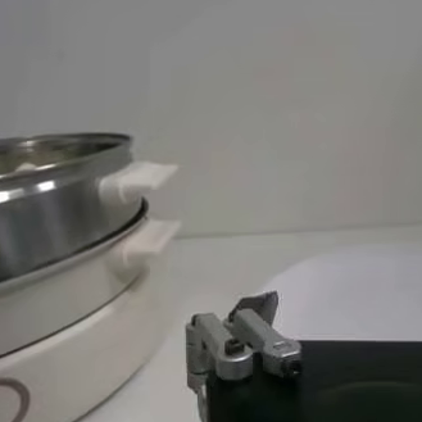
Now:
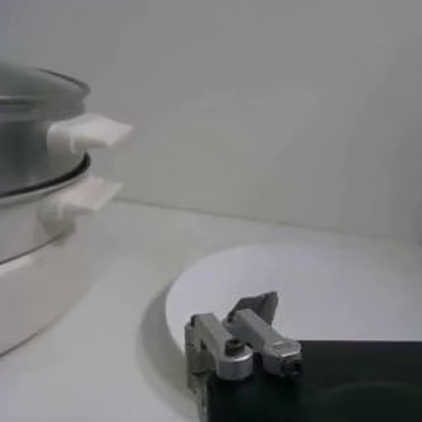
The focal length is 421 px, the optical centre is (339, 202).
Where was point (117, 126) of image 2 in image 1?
[162, 168]
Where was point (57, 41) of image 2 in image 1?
[109, 103]
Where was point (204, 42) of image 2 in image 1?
[236, 68]
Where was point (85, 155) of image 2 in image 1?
[142, 202]
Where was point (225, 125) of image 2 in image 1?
[272, 142]
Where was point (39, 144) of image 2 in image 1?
[93, 200]
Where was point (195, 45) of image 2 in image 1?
[228, 73]
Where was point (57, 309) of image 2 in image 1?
[148, 350]
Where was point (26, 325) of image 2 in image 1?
[122, 369]
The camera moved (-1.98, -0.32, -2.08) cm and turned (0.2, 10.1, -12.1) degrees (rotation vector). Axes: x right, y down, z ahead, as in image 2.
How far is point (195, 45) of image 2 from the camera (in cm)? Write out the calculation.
Same point in image 1: (228, 73)
Lens distortion: small
With the camera's turn undone = (228, 73) rotated by (-0.2, -10.1, 12.1) degrees = (177, 37)
Disparity in x = 177 - 195 = -18 px
Pixels from centre = 177 - 339 = -162 px
Depth = (focal length * move right - pixels from centre * move ahead) / disparity = (421 * (-1.98) - (-162) * (-2.08)) / (-18) = (-833.58 - 336.96) / (-18) = -1170.54 / (-18) = 65.0 cm
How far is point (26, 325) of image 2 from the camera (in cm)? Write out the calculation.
Same point in image 1: (122, 369)
Lens distortion: too large to triangulate
Depth by eye ≈ 36.0 cm
